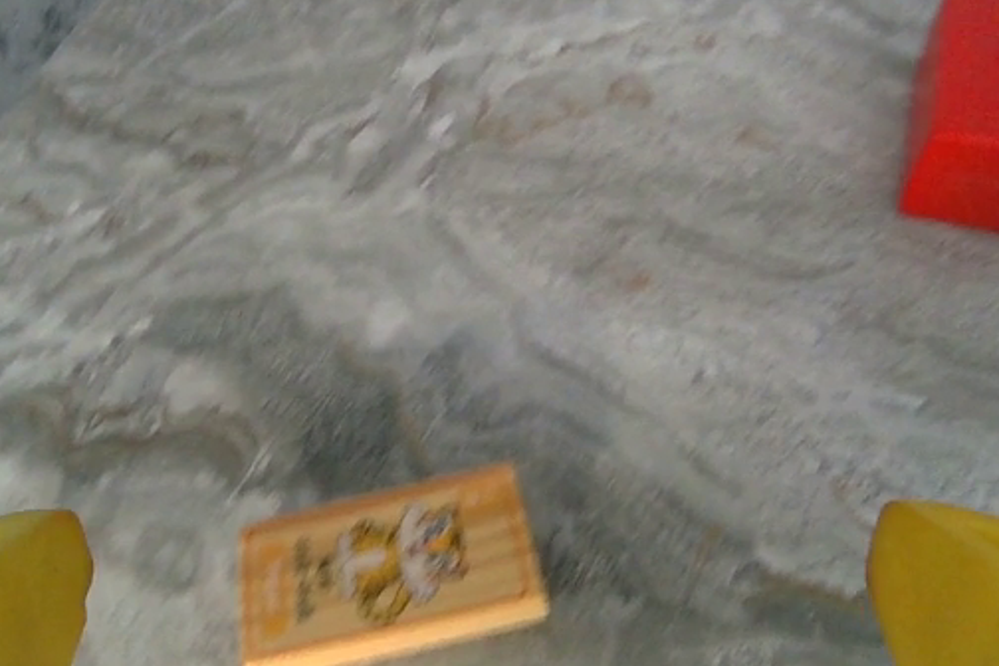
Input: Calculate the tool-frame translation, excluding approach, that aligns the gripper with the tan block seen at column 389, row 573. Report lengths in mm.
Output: left by 16 mm, down by 51 mm
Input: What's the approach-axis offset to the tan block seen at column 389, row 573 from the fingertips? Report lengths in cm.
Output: approx. 4.3 cm
